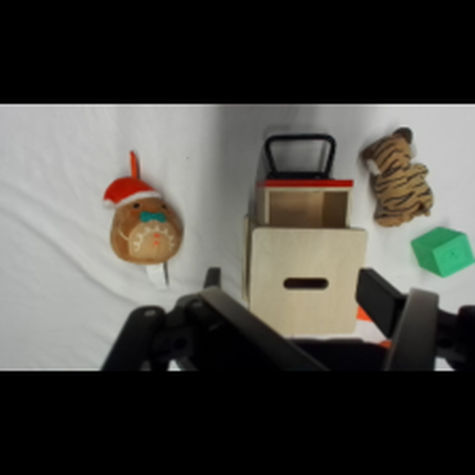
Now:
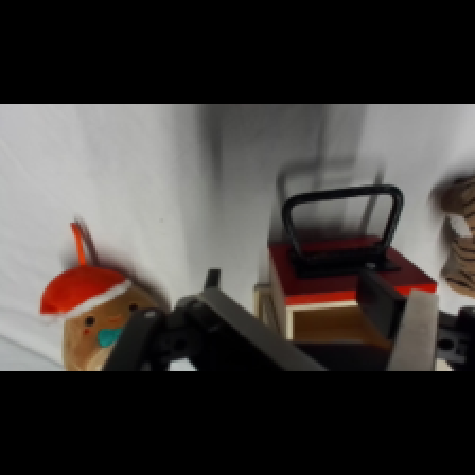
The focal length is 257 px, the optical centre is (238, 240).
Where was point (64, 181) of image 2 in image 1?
[132, 124]
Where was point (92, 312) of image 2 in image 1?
[138, 201]
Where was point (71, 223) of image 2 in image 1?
[129, 151]
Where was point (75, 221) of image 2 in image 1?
[132, 151]
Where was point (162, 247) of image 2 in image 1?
[185, 177]
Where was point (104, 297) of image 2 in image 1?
[147, 194]
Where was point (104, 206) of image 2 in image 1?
[153, 144]
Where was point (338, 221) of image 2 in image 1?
[301, 169]
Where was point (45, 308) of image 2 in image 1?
[107, 196]
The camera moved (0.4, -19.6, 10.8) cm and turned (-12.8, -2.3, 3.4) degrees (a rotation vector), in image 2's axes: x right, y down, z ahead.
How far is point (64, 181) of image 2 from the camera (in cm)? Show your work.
Same point in image 1: (132, 124)
Lens distortion: small
With the camera's turn undone = (132, 124) rotated by (12.8, 2.3, -3.4) degrees = (121, 56)
Shift in y = 56 - 181 = -125 px
Pixels from centre = 56 - 240 = -184 px
Depth = (focal length × move down - pixels from centre × move ahead) / shift = (257 × (-19.6) - (-184) × 10.8) / (-125) = (-5037.2 - (-1987.2)) / (-125) = -3050 / (-125) = 24.4 cm
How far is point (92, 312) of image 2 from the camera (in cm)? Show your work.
Same point in image 1: (138, 201)
Lens distortion: small
With the camera's turn undone = (138, 201) rotated by (12.8, 2.3, -3.4) degrees = (140, 146)
Shift in y = 146 - 312 = -166 px
Pixels from centre = 146 - 240 = -94 px
Depth = (focal length × move down - pixels from centre × move ahead) / shift = (257 × (-19.6) - (-94) × 10.8) / (-166) = (-5037.2 - (-1015.2)) / (-166) = -4022 / (-166) = 24.2 cm
